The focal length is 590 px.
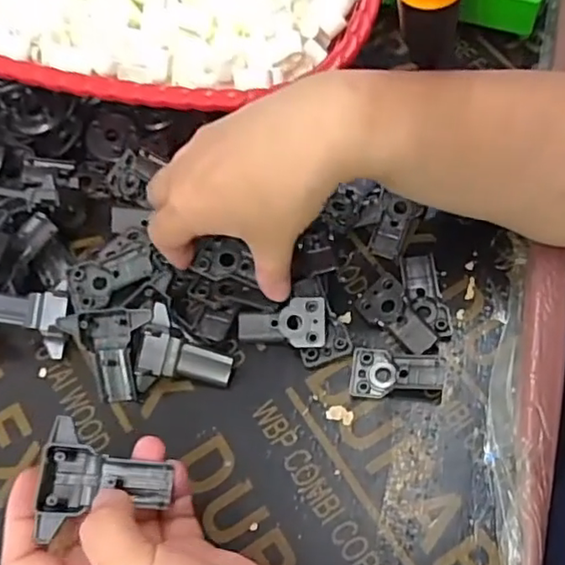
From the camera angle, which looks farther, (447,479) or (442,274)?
(442,274)

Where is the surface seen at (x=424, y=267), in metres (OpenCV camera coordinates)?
(0.099, -0.009, 0.398)

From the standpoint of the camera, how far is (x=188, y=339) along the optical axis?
15.77 inches

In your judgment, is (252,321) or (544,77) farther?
(252,321)

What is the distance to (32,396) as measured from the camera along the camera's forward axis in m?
0.417

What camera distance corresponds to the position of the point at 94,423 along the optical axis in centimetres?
39.9

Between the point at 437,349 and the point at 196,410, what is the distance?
6.45 inches

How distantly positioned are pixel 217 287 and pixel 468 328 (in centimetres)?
17.1

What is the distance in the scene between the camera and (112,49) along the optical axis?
0.444 m

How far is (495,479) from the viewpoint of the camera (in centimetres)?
32.8

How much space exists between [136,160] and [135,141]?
0.049 metres

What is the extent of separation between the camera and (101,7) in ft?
1.484

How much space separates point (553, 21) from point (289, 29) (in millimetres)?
233

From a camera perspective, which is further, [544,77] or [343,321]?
[343,321]

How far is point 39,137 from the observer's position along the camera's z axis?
1.681 feet

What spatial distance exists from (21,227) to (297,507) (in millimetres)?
277

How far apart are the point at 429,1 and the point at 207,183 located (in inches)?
5.72

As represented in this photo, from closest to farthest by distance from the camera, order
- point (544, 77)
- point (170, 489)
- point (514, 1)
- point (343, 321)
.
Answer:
point (170, 489), point (544, 77), point (343, 321), point (514, 1)

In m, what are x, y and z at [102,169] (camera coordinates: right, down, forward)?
(-0.129, -0.080, 0.498)

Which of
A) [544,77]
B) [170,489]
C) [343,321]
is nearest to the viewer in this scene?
[170,489]

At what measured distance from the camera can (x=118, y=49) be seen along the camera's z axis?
0.445m

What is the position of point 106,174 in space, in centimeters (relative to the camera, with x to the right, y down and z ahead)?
(-12.5, -7.5, 49.1)

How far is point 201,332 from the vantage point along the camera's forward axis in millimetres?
404
